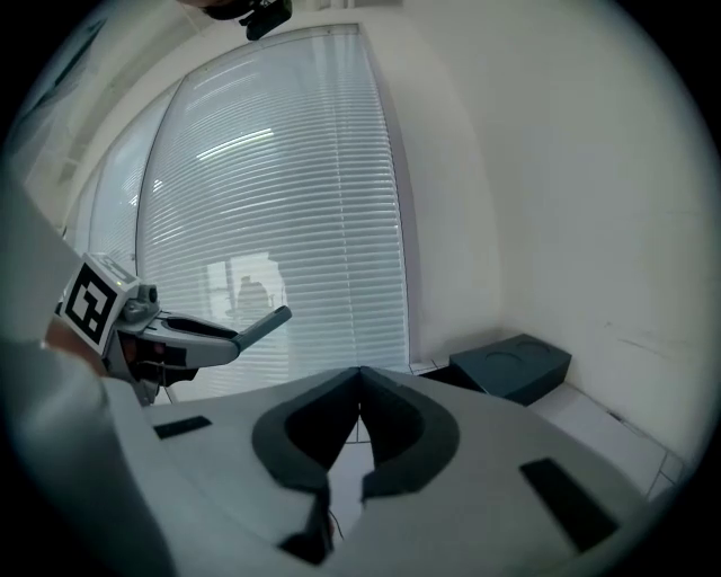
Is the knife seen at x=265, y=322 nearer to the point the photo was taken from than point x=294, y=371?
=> yes
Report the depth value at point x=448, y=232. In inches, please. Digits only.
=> 16.3
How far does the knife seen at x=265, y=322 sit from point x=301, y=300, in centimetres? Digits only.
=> 27.7
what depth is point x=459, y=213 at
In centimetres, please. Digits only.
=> 40.9
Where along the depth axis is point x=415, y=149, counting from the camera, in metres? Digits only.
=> 0.389
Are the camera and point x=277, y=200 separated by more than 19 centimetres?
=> yes
